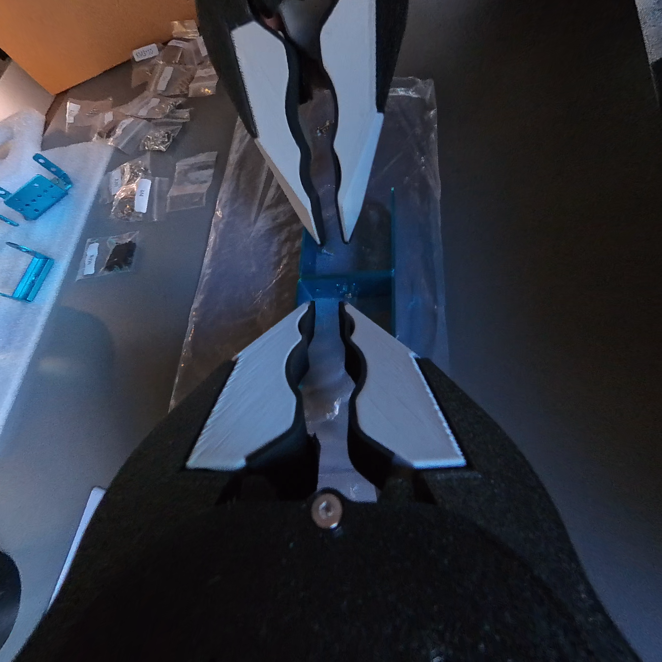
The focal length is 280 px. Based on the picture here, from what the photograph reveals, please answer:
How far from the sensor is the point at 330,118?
23.2cm

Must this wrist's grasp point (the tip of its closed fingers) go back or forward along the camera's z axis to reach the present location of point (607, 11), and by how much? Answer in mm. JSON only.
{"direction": "forward", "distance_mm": 50}

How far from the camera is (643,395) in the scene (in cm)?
13.2

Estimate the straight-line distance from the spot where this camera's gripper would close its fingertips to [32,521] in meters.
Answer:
0.244

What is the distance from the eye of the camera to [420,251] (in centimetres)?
17.9

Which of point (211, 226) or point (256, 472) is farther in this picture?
point (211, 226)

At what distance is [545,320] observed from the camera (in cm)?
15.2

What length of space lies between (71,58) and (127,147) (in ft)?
0.588

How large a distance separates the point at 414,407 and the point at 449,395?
12mm

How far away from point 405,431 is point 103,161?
1.261ft

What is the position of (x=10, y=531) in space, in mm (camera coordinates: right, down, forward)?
(-213, 133, 184)

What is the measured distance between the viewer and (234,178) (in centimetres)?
23.7

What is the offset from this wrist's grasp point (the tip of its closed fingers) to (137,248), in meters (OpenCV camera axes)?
(-0.166, -0.056, 0.086)

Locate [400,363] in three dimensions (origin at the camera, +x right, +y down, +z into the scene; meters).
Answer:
(0.023, 0.011, 0.093)

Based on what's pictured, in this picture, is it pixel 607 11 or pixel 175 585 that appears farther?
pixel 607 11

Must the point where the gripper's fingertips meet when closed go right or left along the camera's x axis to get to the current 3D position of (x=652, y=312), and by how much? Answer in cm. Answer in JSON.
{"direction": "right", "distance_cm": 16.4}

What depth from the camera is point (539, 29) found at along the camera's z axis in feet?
0.693

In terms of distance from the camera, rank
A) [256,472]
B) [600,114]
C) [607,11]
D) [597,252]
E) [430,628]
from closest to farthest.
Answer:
[430,628], [256,472], [597,252], [600,114], [607,11]

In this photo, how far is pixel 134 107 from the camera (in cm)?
29.7

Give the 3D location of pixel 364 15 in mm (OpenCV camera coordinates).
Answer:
(14, -130, 115)

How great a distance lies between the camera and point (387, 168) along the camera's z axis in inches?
8.06

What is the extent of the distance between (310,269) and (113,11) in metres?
0.394

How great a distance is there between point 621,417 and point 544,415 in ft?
0.104

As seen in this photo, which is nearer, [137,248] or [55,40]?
[137,248]

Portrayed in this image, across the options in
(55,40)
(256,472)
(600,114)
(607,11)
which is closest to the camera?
(256,472)

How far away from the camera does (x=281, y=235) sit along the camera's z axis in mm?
208

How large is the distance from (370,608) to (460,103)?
284 mm
